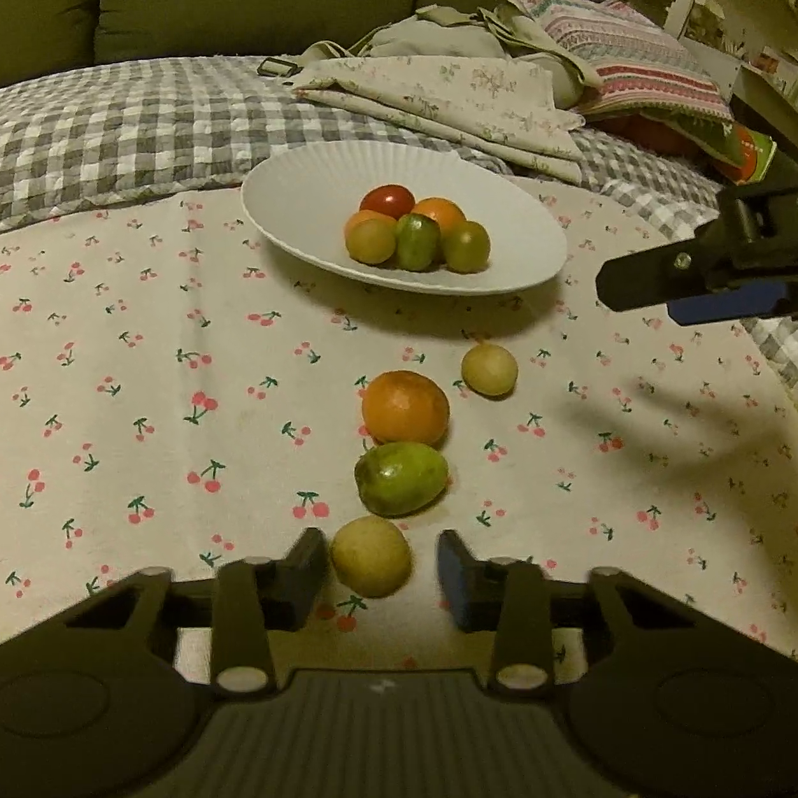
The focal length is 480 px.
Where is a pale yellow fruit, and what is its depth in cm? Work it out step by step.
Pixel: (369, 556)
Edge pixels: (335, 572), (408, 543)
Size in pixels = √((408 - 335)² + (572 - 543)²) = 79 px
Physical size ≈ 2.6 cm
Distance from the camera = focal length × physical size / size in pixels = 480 × 2.6 / 79 = 15.8 cm
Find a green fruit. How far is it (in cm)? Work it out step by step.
Pixel: (400, 477)
Edge pixels: (358, 490), (447, 466)
Size in pixels = √((447 - 358)² + (490 - 466)²) = 92 px
Physical size ≈ 3.6 cm
Distance from the camera = focal length × physical size / size in pixels = 480 × 3.6 / 92 = 18.8 cm
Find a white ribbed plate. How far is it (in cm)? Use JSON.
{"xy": [299, 190], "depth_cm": 29.4}
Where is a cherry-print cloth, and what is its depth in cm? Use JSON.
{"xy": [70, 414], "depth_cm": 18.7}
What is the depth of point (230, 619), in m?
0.08
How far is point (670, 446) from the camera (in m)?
0.23
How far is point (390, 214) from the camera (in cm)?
28.5
